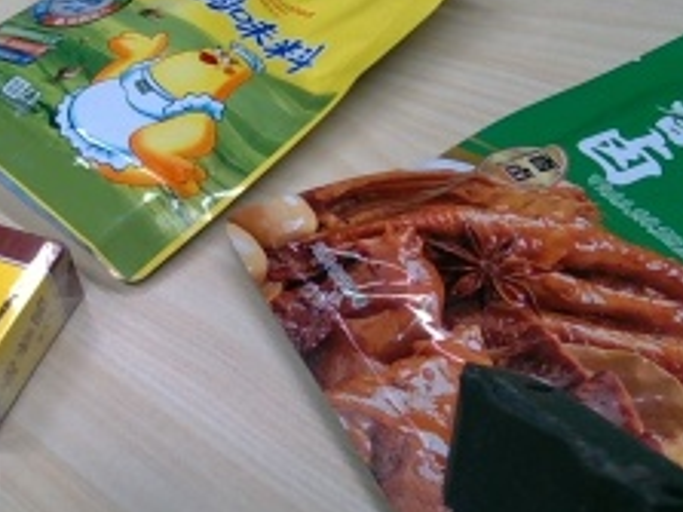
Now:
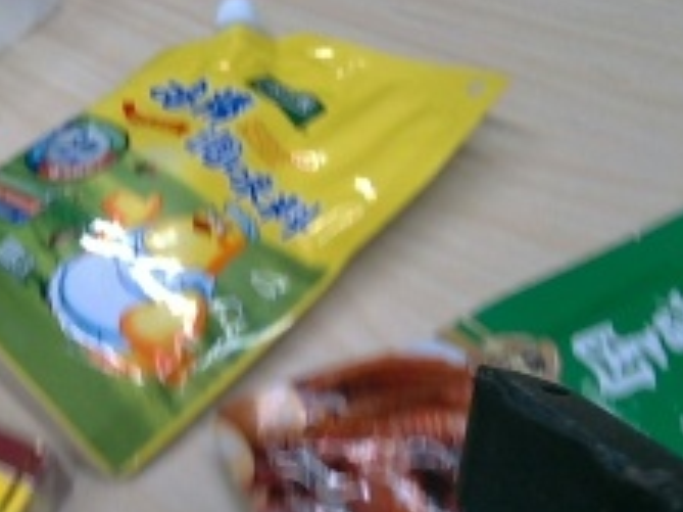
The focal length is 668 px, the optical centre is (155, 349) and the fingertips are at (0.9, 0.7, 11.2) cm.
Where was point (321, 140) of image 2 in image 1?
out of view
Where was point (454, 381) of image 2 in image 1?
[464, 184]
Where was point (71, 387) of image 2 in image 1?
[81, 201]
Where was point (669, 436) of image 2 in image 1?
[675, 215]
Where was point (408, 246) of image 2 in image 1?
[407, 82]
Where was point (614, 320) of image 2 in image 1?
[618, 128]
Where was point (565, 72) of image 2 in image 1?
out of view
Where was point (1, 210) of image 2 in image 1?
[6, 54]
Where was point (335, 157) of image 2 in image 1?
[335, 7]
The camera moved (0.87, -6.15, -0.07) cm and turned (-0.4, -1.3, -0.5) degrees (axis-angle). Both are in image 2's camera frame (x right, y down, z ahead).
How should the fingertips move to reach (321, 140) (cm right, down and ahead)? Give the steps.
Same point in image 1: out of view, so can't triangulate
Depth by eye ~ 26.2 cm
Right of the camera = (x - centre x) * depth / focal length = (321 - 155) * 26.2 / 668 = 6.5 cm
Down from the camera = (y - centre y) * depth / focal length = (140 - 349) * 26.2 / 668 = -8.2 cm
Offset = (right, down, depth) - fingertips = (6.5, -8.2, 26.2) - (0.9, 0.7, 11.2) = (5.6, -8.9, 15.0) cm
Would the fingertips close on that exact spot? no
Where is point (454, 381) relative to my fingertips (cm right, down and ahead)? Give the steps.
Same point in image 1: (464, 184)
Lens distortion: small
Without the rotation = (464, 184) rotated by (0.4, 1.3, 0.5) degrees = (485, 180)
Parallax in y = 180 - 381 = -201 px
Pixels from centre = 180 - 349 = -169 px
Depth = (focal length * move down - pixels from centre * move ahead) / parallax = (668 * (-6.15) - (-169) * (-0.07)) / (-201) = (-4108.2 - 11.83) / (-201) = -4120.03 / (-201) = 20.5 cm
Right of the camera = (x - centre x) * depth / focal length = (454 - 155) * 20.5 / 668 = 9.2 cm
Down from the camera = (y - centre y) * depth / focal length = (381 - 349) * 20.5 / 668 = 1.0 cm
Offset = (right, down, depth) - fingertips = (9.2, 1.0, 20.5) - (0.9, 0.7, 11.2) = (8.3, 0.3, 9.3) cm
Would the fingertips close on that exact spot? no
